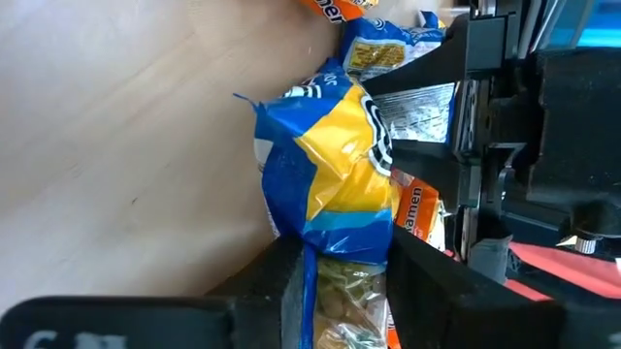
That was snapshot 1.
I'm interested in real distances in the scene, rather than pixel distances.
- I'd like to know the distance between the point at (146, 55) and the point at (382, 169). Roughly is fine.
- 3 inches.
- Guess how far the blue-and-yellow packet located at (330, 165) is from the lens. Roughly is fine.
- 3 inches.
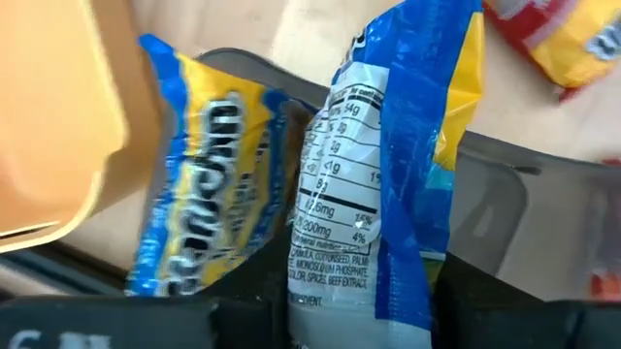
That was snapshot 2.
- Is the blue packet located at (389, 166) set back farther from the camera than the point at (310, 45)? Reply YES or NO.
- NO.
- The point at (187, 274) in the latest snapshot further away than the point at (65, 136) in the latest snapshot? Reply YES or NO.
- NO.
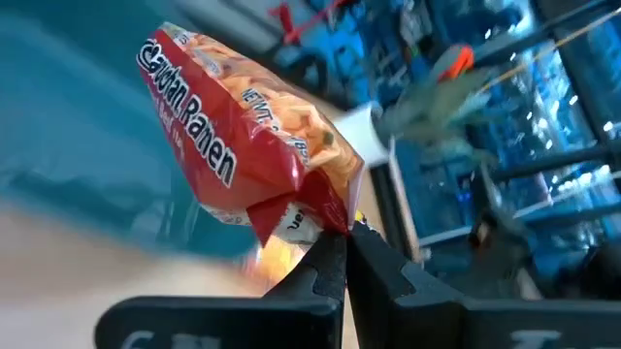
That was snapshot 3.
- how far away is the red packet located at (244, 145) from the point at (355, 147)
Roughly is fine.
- 17 inches.
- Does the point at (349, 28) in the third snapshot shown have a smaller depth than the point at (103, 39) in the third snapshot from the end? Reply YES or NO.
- NO.
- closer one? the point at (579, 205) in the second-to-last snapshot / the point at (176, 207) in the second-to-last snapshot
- The point at (176, 207) in the second-to-last snapshot.
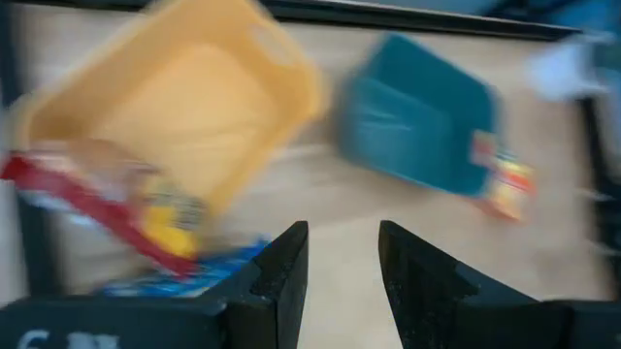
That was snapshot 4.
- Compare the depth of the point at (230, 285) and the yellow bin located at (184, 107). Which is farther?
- The yellow bin located at (184, 107).
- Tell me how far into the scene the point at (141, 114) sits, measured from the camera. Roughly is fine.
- 12 inches.
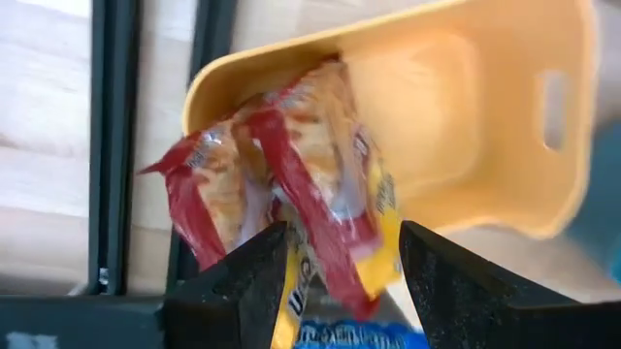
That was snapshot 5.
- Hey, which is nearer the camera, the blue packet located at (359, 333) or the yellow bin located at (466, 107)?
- The blue packet.
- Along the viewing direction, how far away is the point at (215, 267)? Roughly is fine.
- 3 inches.
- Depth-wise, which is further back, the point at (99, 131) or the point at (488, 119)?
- The point at (488, 119).
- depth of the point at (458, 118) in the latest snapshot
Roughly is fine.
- 10 inches.
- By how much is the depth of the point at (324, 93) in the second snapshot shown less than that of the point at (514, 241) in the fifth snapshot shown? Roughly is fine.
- 4 inches.
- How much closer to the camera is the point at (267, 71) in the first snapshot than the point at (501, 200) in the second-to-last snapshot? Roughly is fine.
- 12 inches.
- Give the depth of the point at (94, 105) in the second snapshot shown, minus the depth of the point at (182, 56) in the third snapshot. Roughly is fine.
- 4 inches.
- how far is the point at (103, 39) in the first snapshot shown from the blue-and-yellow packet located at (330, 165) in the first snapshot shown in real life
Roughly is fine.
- 3 inches.
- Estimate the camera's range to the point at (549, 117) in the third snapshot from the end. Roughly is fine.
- 105 inches.
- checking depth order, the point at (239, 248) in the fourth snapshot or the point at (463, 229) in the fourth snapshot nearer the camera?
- The point at (239, 248) in the fourth snapshot.
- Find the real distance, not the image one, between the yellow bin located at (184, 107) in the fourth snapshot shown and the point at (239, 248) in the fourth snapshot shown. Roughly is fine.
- 6 inches.
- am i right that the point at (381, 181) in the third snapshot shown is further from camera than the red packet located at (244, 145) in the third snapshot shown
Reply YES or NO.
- YES.
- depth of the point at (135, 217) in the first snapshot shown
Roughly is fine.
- 4 inches.
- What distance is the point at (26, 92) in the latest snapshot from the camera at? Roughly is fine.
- 8 inches.
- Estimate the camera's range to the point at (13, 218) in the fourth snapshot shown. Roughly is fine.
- 10 inches.
